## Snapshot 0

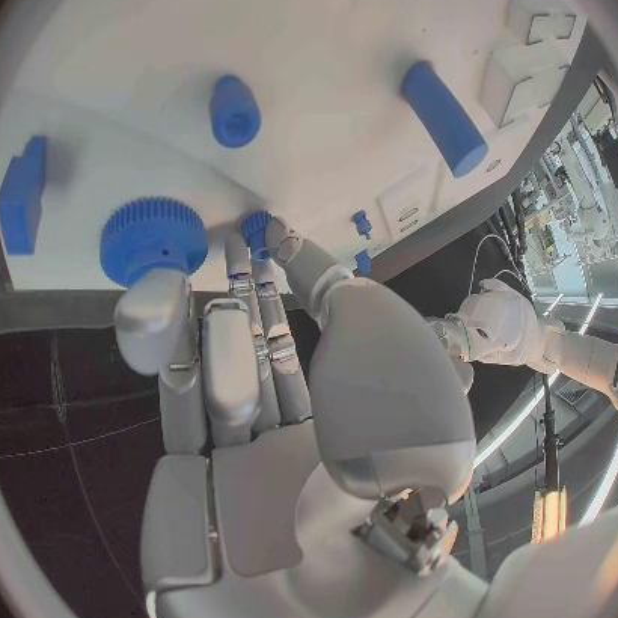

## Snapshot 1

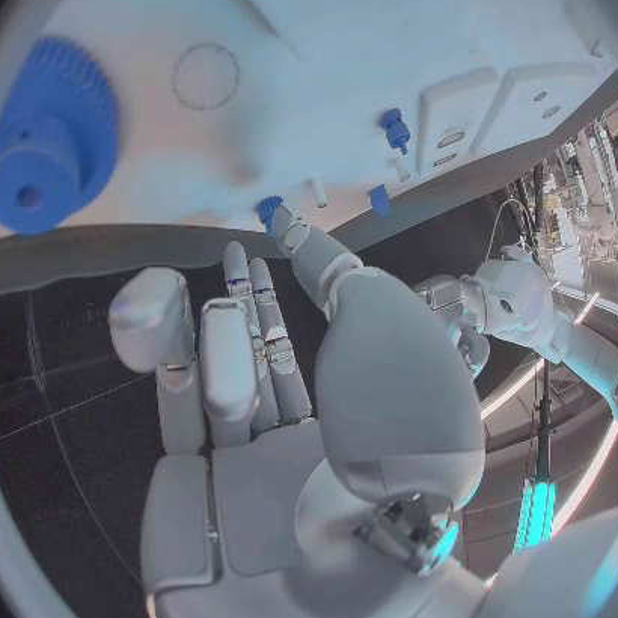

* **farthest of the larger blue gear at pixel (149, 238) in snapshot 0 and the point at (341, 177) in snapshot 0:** the point at (341, 177) in snapshot 0
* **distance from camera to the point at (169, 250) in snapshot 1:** 15.7 cm
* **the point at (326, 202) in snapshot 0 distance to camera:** 13.9 cm
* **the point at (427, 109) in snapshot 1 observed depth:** 8.6 cm
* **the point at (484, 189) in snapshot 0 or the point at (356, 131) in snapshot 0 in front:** the point at (356, 131) in snapshot 0
